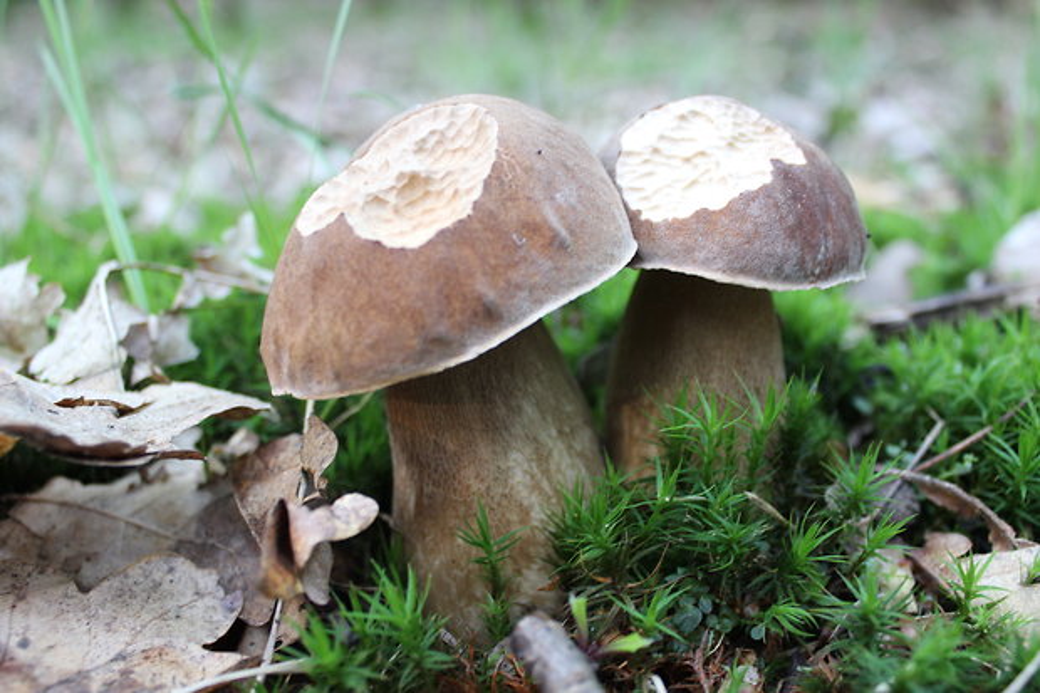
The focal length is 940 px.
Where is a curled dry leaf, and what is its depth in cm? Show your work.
Pixel: (138, 529)
Edges: (10, 515), (259, 546)
Apparent size = sqrt((259 - 10)^2 + (546 - 515)^2) = 251 px
Actual size ≈ 6.3 cm
Depth = focal length * actual size / apparent size = 940 * 6.3 / 251 = 23.6 cm
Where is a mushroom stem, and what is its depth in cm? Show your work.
Pixel: (487, 463)
Edges: (450, 625), (520, 333)
Apparent size = sqrt((520 - 450)^2 + (625 - 333)^2) = 300 px
Actual size ≈ 7.4 cm
Depth = focal length * actual size / apparent size = 940 * 7.4 / 300 = 23.2 cm
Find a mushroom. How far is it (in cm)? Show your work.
Pixel: (457, 323)
Edges: (442, 101), (472, 635)
Apparent size = sqrt((472 - 442)^2 + (635 - 101)^2) = 535 px
Actual size ≈ 11.7 cm
Depth = focal length * actual size / apparent size = 940 * 11.7 / 535 = 20.6 cm
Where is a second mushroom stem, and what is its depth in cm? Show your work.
Pixel: (685, 356)
Edges: (608, 425), (762, 289)
Apparent size = sqrt((762 - 608)^2 + (425 - 289)^2) = 205 px
Actual size ≈ 5.5 cm
Depth = focal length * actual size / apparent size = 940 * 5.5 / 205 = 25.2 cm
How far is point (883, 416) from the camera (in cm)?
27.6
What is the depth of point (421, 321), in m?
0.190
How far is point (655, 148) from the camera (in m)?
0.233
